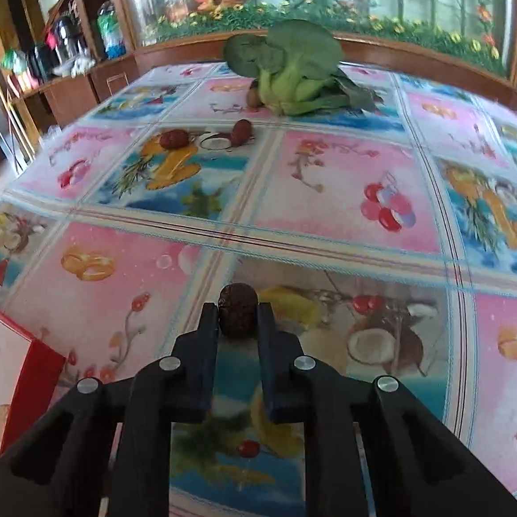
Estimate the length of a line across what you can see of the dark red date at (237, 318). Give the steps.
Physical span ≈ 2.7 cm
Edge pixels: (237, 282), (237, 339)
Span in the image = 339 − 282 = 57 px
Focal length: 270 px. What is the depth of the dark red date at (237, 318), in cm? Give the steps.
Distance from the camera = focal length × physical span ÷ span in the image = 270 × 2.7 ÷ 57 = 12.8 cm
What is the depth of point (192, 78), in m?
0.39
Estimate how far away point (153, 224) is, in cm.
18.0
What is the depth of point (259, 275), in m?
0.14
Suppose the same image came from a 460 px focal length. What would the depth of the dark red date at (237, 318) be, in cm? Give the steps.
Distance from the camera = focal length × physical span ÷ span in the image = 460 × 2.7 ÷ 57 = 21.8 cm
